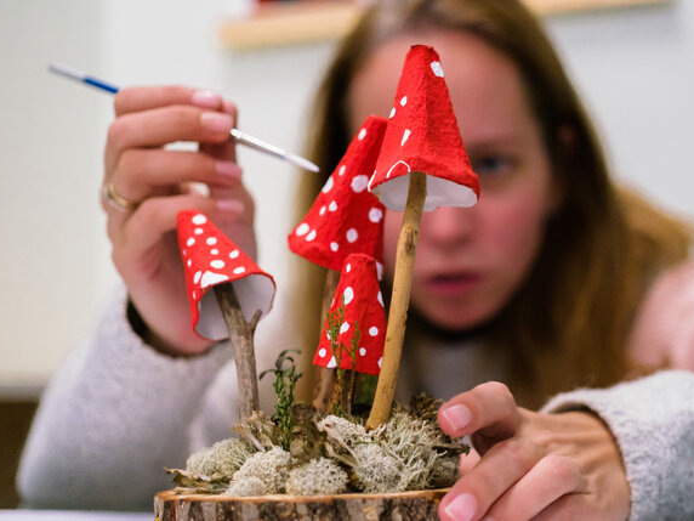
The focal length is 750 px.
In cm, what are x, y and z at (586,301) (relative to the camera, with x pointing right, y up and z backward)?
(29, -5, -89)

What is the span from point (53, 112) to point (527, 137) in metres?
0.54

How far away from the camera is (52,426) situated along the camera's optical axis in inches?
30.6

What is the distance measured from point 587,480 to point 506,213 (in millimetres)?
422

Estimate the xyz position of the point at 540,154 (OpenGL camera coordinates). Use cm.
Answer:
(22, 12, -86)

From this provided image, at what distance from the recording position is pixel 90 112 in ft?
3.23

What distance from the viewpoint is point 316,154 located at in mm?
805

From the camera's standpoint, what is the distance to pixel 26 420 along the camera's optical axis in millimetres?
847

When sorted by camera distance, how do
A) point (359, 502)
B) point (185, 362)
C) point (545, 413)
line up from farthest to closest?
point (185, 362), point (545, 413), point (359, 502)

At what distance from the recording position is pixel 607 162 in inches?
38.5

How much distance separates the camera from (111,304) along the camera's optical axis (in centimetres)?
68

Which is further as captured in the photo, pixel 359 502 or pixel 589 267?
pixel 589 267

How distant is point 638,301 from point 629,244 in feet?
0.27

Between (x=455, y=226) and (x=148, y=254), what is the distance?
0.28 m

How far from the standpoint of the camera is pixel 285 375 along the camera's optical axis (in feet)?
1.28

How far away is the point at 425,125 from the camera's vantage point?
0.34m

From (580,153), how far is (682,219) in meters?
0.34

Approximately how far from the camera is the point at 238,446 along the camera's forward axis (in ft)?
1.21

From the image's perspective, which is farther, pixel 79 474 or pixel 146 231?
pixel 79 474

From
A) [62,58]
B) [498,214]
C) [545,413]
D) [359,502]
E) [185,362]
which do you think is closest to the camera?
[359,502]

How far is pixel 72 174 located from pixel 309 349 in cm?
47

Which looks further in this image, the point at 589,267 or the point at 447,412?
the point at 589,267

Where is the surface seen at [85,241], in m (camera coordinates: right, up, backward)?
(-0.34, 0.03, -1.01)
